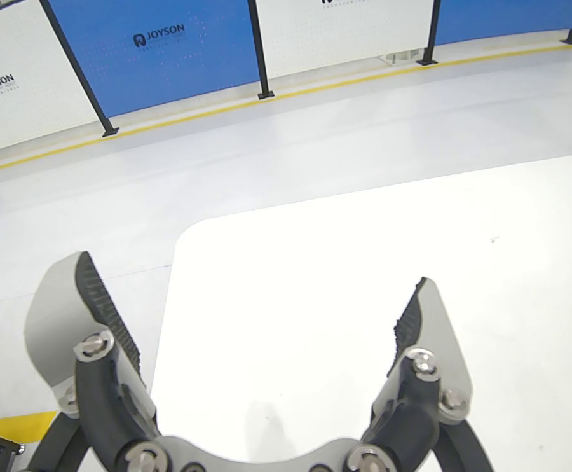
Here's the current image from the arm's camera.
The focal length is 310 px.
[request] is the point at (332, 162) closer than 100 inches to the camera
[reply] yes
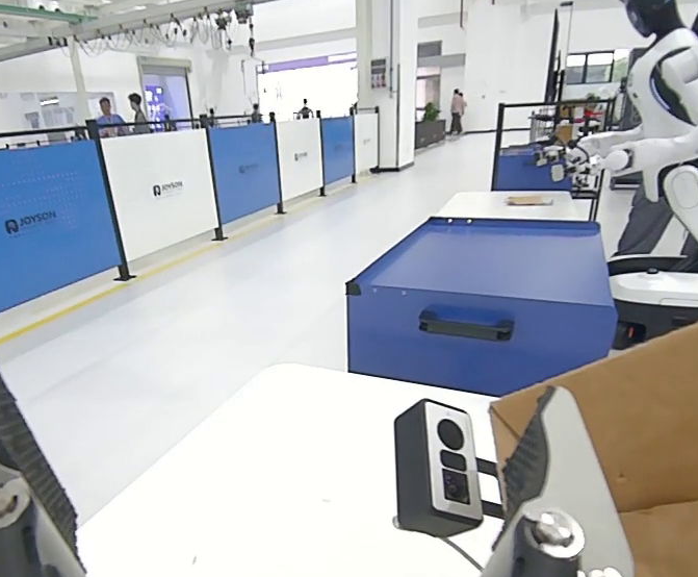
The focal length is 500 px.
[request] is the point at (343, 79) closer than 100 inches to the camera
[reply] no
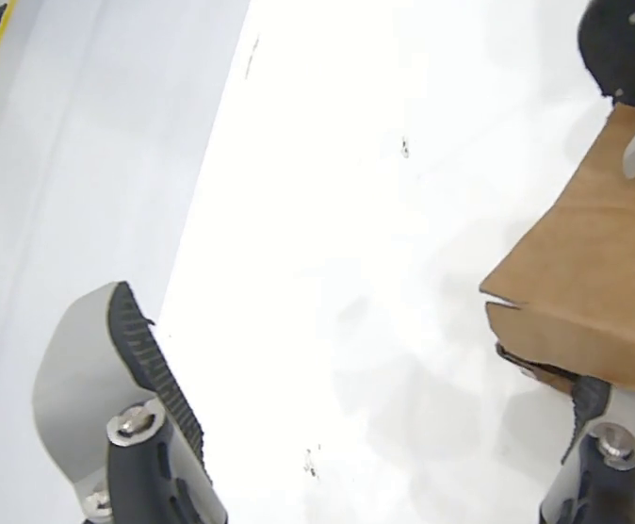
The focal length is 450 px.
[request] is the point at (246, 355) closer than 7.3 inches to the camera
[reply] no
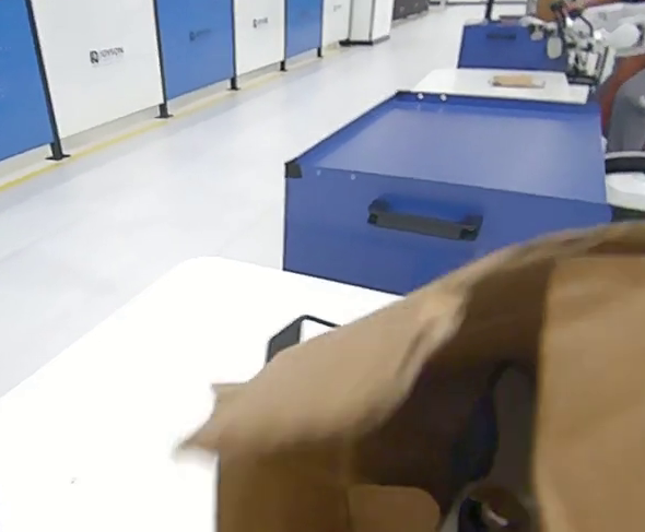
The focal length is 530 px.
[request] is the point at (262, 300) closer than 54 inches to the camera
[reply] yes
